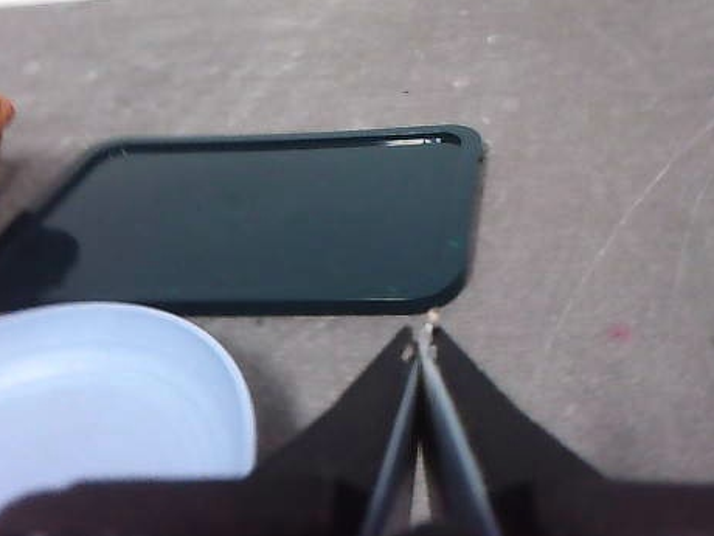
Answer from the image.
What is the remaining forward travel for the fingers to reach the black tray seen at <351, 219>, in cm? Approximately 24.2 cm.
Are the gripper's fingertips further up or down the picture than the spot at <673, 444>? Up.
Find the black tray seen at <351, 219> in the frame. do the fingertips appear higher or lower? Lower.
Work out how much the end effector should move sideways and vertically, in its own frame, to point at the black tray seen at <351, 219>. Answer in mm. 37 mm left, 68 mm down.
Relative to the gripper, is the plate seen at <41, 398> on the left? yes
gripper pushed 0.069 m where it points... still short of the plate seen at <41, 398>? yes
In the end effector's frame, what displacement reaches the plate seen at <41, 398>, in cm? 16.6 cm left, 11.5 cm down, 15.2 cm forward.
